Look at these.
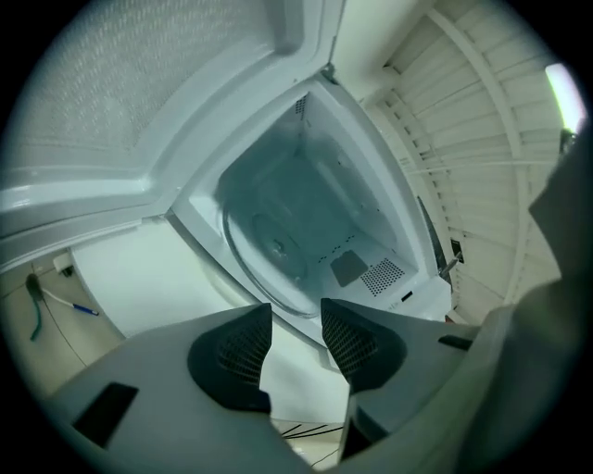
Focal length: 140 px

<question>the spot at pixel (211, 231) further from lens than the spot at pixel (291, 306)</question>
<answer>no</answer>
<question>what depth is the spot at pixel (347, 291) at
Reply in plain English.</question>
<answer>26 cm or so.</answer>
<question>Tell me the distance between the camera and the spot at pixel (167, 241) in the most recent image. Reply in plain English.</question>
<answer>Its depth is about 13 cm.</answer>
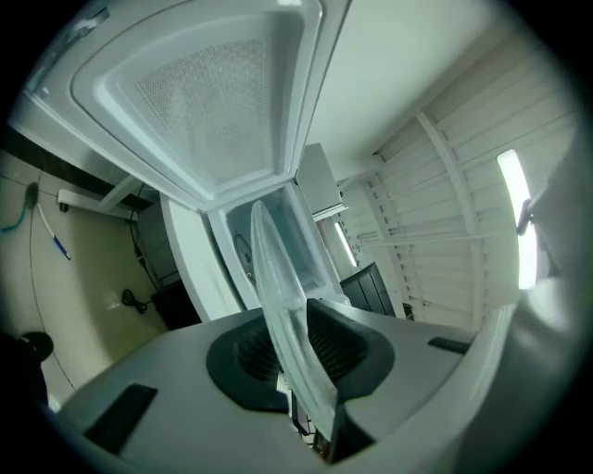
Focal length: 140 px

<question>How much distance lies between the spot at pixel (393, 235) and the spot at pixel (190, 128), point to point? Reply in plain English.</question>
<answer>approx 295 cm</answer>
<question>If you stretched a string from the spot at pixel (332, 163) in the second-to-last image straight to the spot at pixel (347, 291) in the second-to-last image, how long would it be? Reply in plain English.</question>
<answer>It comes to 26 cm.</answer>
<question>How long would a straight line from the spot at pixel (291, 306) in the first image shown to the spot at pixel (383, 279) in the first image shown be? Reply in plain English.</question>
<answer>Estimated: 16 cm.</answer>
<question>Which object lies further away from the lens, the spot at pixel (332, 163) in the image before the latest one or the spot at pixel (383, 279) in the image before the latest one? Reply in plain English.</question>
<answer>The spot at pixel (332, 163) in the image before the latest one is farther.</answer>
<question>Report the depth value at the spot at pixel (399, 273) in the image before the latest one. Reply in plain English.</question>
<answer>About 20 cm.</answer>
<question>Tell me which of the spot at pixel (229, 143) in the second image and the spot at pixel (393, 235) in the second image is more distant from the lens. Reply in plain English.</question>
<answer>The spot at pixel (393, 235) in the second image lies farther out.</answer>
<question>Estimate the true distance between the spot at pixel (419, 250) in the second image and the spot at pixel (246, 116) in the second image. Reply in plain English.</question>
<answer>About 278 cm, straight-line.</answer>
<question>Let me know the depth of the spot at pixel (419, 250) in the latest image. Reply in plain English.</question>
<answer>It's about 191 cm away.</answer>
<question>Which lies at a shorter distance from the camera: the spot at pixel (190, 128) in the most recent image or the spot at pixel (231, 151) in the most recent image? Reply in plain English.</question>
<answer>The spot at pixel (190, 128) in the most recent image is in front.</answer>
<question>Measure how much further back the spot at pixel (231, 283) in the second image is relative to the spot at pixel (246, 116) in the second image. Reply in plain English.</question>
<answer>It's 21 cm farther away.</answer>
